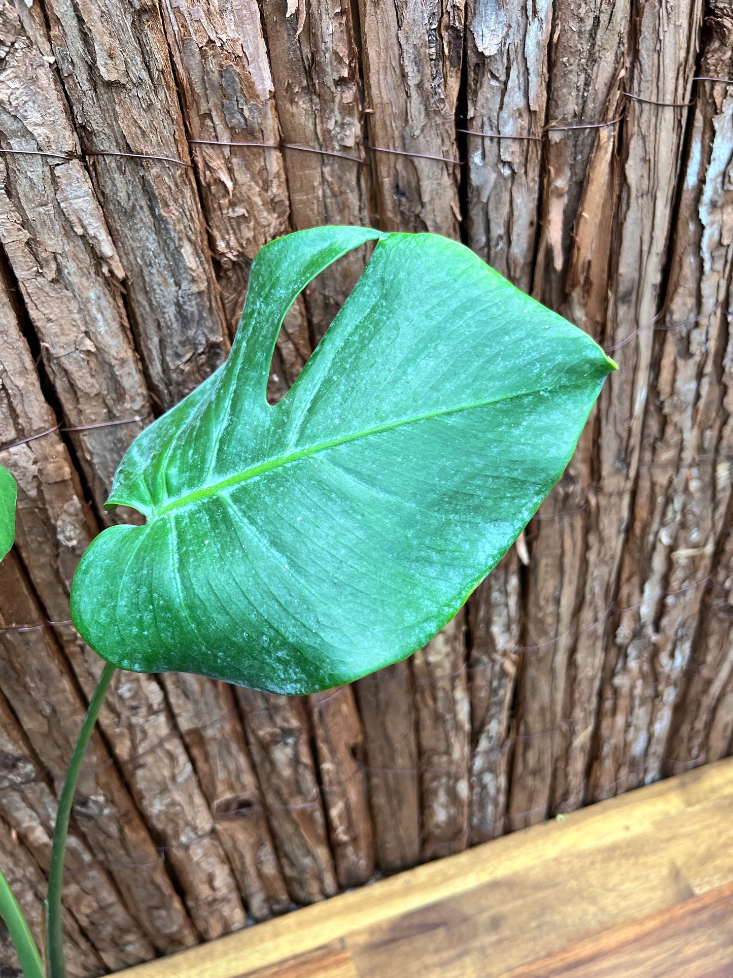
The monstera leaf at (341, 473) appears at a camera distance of 37 centimetres.
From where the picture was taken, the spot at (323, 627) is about 35 centimetres away.
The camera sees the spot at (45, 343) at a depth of 48 centimetres.
